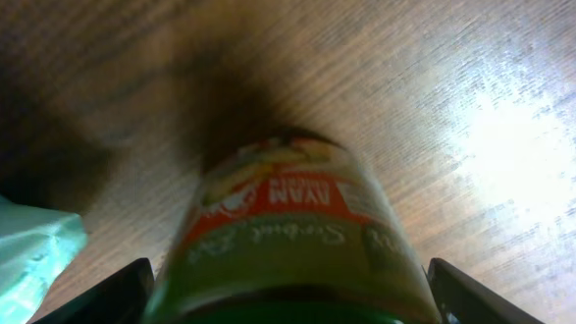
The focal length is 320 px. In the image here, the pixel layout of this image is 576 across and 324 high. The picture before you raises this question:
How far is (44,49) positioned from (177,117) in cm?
3.9

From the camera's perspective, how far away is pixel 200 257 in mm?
59

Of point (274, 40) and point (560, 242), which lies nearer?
point (274, 40)

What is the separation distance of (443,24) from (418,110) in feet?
0.082

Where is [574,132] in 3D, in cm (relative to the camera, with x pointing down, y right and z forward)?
(-1.0, 9.4, 10.2)

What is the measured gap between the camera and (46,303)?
0.136 metres

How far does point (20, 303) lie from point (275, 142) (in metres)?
0.098

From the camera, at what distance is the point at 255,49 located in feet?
0.291

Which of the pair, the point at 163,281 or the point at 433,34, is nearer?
the point at 163,281

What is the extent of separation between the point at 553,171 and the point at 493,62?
0.162 feet

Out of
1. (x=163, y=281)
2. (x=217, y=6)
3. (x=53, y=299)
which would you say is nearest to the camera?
(x=163, y=281)

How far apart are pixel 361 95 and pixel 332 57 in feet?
0.048

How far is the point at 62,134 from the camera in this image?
10.0cm

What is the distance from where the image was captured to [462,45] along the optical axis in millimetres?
89

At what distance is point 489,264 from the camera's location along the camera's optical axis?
0.129 metres

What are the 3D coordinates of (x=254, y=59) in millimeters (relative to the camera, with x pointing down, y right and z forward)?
(-29, -9, 90)

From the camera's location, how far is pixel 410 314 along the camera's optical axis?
49 mm

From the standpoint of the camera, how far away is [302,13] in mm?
85

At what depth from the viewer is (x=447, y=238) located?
0.122 m

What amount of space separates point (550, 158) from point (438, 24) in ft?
0.210

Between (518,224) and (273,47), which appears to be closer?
(273,47)

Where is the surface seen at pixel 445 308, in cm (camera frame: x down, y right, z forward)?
(3.8, 4.1, 8.2)

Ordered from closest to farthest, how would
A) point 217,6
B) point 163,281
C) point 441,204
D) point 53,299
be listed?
point 163,281, point 217,6, point 441,204, point 53,299
